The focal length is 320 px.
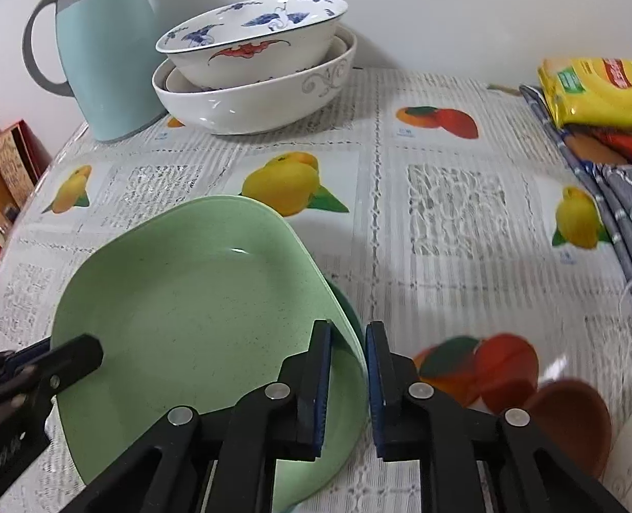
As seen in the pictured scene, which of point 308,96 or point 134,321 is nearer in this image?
point 134,321

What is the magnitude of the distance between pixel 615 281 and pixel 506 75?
30.8 cm

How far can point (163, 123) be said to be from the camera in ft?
0.997

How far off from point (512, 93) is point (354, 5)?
0.229 meters

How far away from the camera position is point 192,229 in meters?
0.163

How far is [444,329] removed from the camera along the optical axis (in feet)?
0.536

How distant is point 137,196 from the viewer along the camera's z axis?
24.0 cm

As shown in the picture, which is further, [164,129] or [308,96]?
[164,129]

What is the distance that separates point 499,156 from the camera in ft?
0.777

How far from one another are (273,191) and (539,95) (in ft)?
1.110

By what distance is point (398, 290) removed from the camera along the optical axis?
179mm

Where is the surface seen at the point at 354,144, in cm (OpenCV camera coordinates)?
(3.0, -9.3, 24.7)

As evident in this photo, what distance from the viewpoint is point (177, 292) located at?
161mm

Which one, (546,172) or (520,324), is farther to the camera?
(546,172)

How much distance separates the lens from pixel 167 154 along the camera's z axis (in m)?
0.267

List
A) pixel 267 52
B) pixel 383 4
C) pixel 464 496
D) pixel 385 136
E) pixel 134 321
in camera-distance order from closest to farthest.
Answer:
1. pixel 464 496
2. pixel 134 321
3. pixel 267 52
4. pixel 385 136
5. pixel 383 4

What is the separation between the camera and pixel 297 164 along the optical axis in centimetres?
22.9

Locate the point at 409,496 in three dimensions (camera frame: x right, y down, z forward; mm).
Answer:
(43, 121, 118)

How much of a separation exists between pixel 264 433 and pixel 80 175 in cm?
35.1

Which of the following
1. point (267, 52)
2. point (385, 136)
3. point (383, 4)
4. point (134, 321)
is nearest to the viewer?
point (134, 321)

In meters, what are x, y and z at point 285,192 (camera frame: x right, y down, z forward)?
(-0.022, -0.045, 0.218)

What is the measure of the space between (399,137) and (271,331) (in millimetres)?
199

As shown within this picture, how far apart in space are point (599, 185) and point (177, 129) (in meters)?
0.417
